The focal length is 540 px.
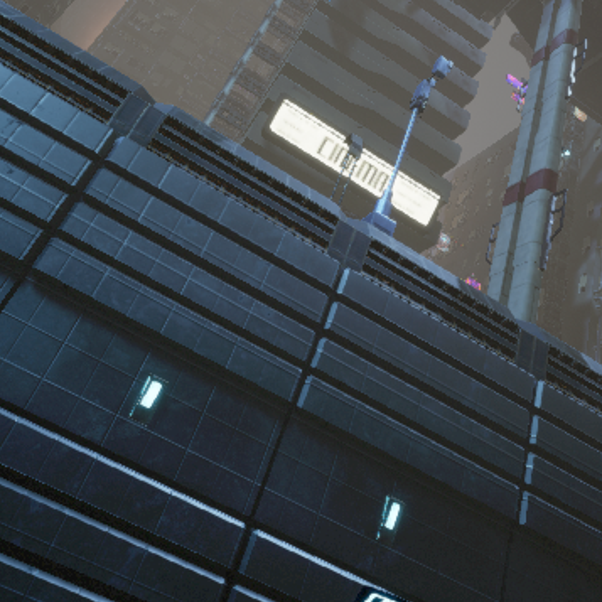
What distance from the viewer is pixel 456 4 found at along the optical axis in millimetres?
37309

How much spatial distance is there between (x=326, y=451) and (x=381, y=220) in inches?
269

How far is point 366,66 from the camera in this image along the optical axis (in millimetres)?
31767

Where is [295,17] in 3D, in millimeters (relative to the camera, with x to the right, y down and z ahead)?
(-519, -24459, 44252)

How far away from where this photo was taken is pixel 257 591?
10490 mm

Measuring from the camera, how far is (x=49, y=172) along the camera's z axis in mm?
10321

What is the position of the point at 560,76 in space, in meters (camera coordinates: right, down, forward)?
(11.44, -10.09, 24.24)

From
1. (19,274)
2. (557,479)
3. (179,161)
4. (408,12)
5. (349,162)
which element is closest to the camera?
(19,274)

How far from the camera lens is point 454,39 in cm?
3612

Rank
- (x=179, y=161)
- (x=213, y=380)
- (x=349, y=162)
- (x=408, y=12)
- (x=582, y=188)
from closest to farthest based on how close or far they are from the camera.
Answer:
(x=213, y=380) → (x=179, y=161) → (x=349, y=162) → (x=408, y=12) → (x=582, y=188)

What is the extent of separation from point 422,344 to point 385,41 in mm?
26449

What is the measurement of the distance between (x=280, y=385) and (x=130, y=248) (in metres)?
4.19

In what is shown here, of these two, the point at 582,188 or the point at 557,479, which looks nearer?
the point at 557,479

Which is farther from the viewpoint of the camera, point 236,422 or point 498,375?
point 498,375

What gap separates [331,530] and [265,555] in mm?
1562

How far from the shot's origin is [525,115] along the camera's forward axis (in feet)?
82.9

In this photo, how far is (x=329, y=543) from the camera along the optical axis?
1134 cm

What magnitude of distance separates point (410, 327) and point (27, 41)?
1117cm

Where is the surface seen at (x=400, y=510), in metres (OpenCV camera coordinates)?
(2.02, 4.32, 12.13)

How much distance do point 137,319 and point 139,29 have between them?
2282 inches

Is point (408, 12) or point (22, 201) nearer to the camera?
point (22, 201)

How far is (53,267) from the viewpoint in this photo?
32.6 ft

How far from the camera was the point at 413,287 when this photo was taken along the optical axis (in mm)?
14297
